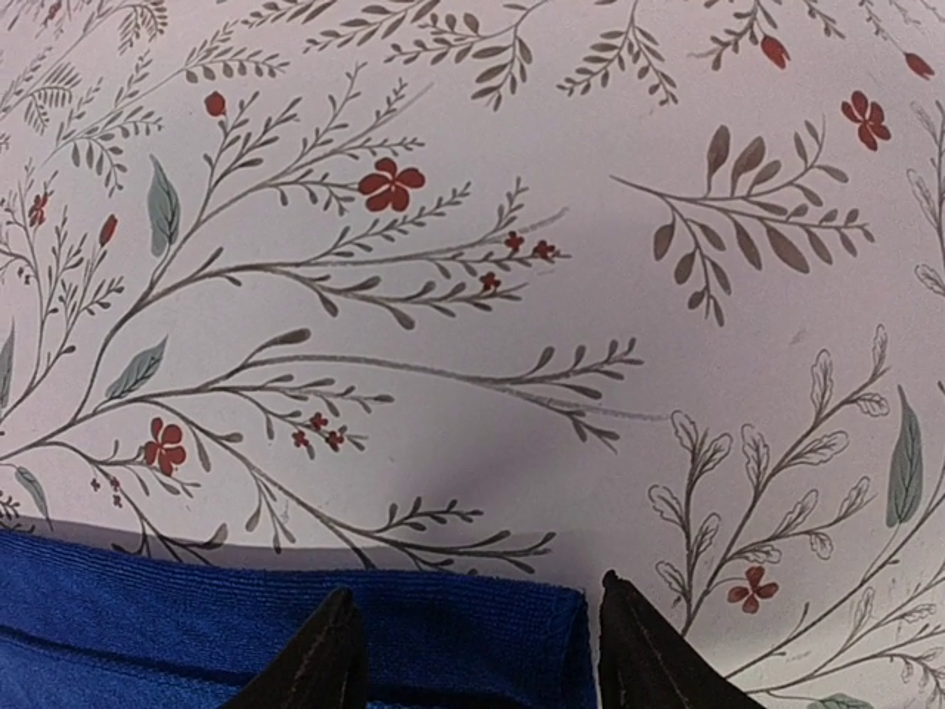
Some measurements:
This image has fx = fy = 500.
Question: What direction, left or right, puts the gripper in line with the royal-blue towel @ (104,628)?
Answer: left

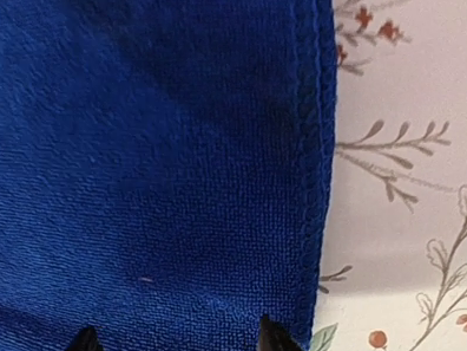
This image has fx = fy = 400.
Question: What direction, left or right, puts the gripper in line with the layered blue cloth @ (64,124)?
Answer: left

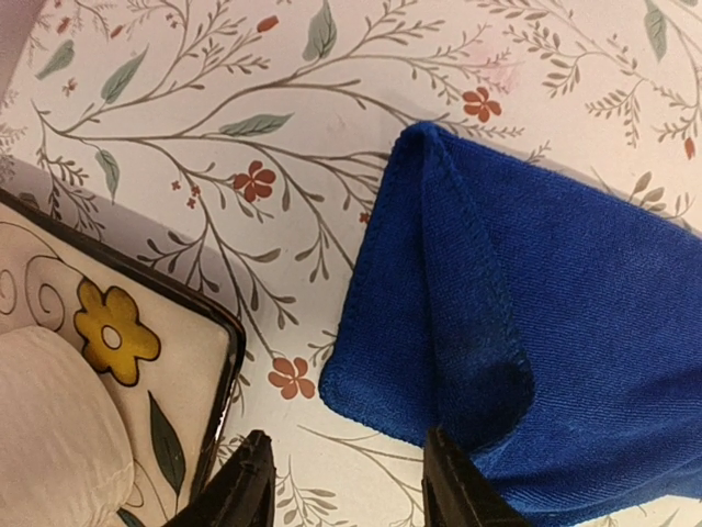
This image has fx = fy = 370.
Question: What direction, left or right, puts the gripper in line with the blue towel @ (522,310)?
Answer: right

